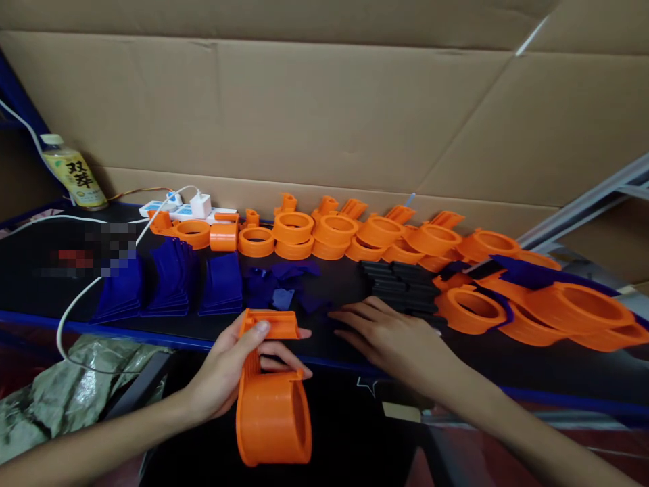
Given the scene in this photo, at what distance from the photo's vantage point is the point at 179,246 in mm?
289

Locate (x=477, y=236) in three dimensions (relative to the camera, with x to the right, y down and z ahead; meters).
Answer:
(0.284, -0.018, 0.521)

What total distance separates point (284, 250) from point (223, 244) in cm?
12.6

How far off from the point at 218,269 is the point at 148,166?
13.28 inches

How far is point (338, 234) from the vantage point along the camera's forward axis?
44.0 cm

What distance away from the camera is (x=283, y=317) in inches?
9.81

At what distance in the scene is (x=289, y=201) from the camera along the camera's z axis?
45.2 cm

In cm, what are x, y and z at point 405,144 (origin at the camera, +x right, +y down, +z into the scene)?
(14.3, -24.1, 45.0)

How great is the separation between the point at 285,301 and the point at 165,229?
32.9cm

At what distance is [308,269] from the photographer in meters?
0.403

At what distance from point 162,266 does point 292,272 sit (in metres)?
0.215

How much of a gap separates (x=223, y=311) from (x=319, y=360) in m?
0.205

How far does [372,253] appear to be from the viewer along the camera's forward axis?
49.1 cm

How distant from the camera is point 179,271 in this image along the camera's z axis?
0.265 meters

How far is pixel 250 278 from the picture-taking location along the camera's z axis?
362mm

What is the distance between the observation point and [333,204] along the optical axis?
0.486 metres

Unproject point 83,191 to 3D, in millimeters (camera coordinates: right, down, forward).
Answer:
(-517, -150, 348)
